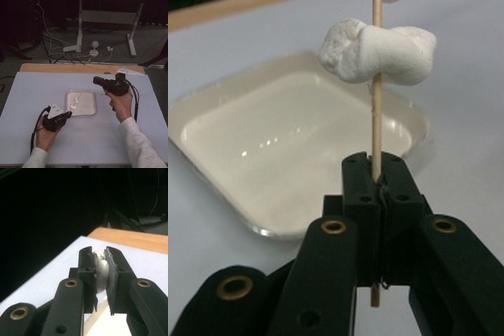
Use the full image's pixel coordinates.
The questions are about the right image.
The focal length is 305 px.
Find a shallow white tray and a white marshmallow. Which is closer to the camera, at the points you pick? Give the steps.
Shallow white tray: pixel (210, 115), depth ≈ 23.8 cm
White marshmallow: pixel (377, 52), depth ≈ 10.1 cm
Comparison: 10.1 < 23.8
Answer: white marshmallow
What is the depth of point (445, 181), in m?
0.210
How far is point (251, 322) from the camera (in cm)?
5.0
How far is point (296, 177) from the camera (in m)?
0.203
